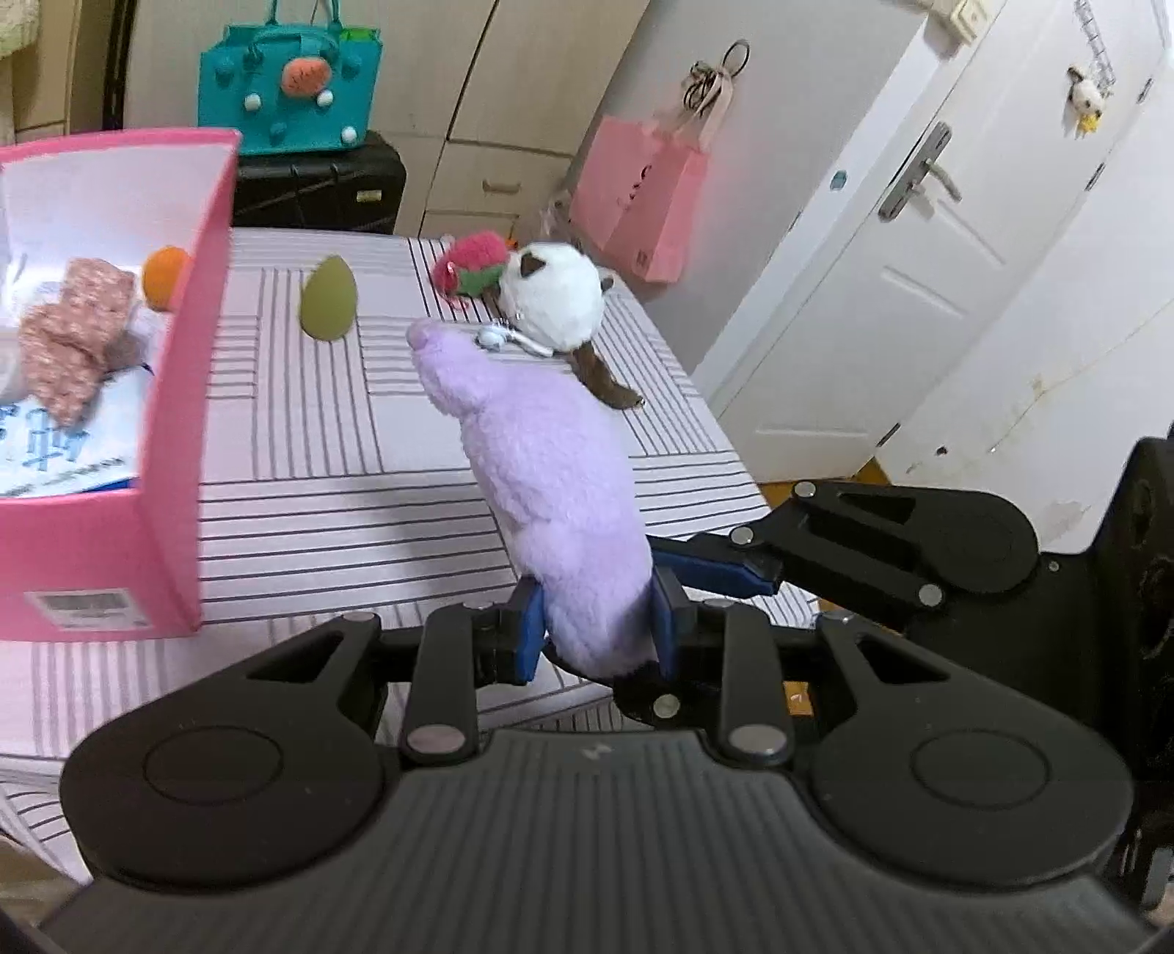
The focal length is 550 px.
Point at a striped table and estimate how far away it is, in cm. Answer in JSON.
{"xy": [316, 470], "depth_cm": 25.7}
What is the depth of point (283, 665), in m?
0.07
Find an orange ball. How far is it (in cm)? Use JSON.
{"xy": [166, 276], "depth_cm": 25.1}
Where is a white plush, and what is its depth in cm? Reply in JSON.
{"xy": [551, 301], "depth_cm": 36.7}
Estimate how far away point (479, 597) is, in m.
0.25
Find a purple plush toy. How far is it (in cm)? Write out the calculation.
Location: (558, 478)
Endpoints: (493, 356), (649, 664)
Size in pixels = √((649 - 493)² + (664 - 356)²) = 345 px
True size ≈ 9.7 cm
Depth = focal length × true size / size in pixels = 550 × 9.7 / 345 = 15.5 cm
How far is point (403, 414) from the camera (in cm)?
30.6
